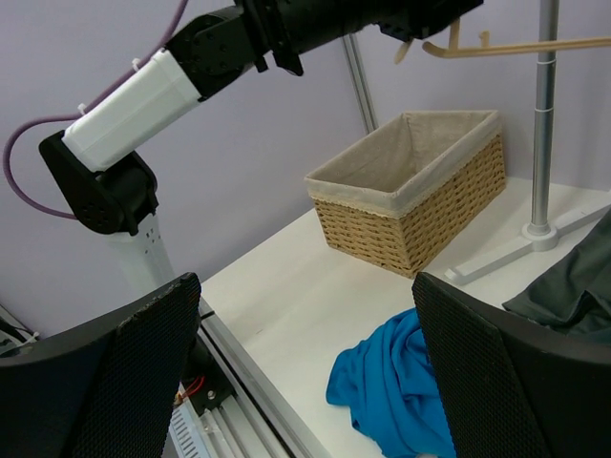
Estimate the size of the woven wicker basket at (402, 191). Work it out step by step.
Real size ~ 42.4 cm
Edges: (330, 245), (500, 134)
Size in pixels = sqrt((500 - 330)**2 + (245 - 134)**2) = 203 px
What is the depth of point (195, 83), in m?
0.337
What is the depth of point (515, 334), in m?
0.085
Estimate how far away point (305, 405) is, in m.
0.555
